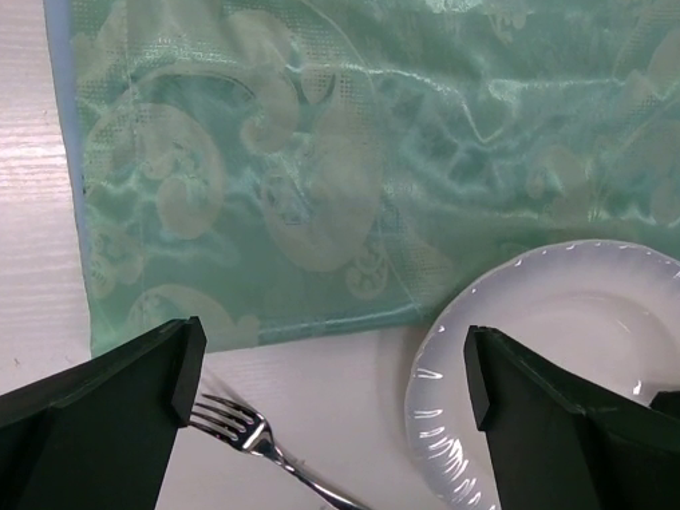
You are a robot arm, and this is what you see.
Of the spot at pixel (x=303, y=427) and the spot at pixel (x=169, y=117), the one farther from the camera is the spot at pixel (x=303, y=427).
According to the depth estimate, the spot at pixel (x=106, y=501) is 4.0 in from the camera.
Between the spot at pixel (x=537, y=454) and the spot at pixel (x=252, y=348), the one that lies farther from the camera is the spot at pixel (x=252, y=348).
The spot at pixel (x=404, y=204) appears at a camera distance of 12.4 in.
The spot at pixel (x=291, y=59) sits 11.2 in from the camera.
